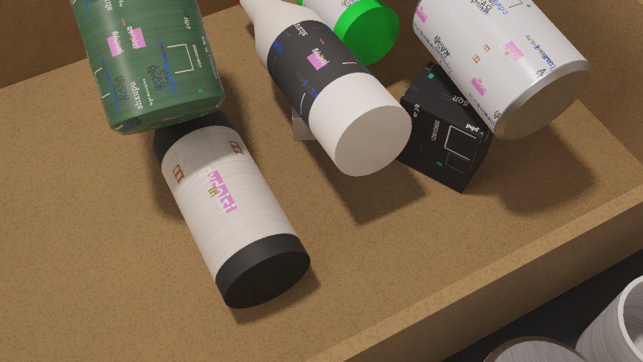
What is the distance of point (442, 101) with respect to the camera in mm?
470

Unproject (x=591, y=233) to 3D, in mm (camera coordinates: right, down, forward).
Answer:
(157, 31, 375)

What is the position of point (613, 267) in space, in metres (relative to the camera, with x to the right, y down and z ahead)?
(0.219, 0.065, 0.485)

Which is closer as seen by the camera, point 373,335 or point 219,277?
point 373,335

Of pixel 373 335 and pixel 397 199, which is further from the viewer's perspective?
pixel 397 199

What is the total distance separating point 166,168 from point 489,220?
249 mm

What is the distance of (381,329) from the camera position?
333 millimetres

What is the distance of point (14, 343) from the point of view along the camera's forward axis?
0.449 metres

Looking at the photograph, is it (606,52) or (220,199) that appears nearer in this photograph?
(220,199)

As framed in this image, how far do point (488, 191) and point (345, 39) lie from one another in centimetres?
16.6

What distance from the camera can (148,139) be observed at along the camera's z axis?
546mm

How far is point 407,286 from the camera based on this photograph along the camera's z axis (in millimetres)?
473

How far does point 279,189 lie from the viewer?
20.44 inches

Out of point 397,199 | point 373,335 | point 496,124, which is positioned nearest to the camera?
point 373,335

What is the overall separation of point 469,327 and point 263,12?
29.1cm

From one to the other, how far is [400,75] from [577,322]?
0.259m

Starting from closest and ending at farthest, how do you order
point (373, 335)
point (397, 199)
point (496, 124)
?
point (373, 335), point (496, 124), point (397, 199)

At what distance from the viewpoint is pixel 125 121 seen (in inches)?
15.96

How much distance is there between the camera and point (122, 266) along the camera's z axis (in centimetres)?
48.2

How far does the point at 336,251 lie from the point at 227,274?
0.330ft

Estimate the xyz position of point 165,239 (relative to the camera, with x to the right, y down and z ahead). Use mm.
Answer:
(-120, 45, 494)

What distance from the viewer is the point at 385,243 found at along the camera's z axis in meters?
0.492

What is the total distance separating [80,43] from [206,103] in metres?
0.231
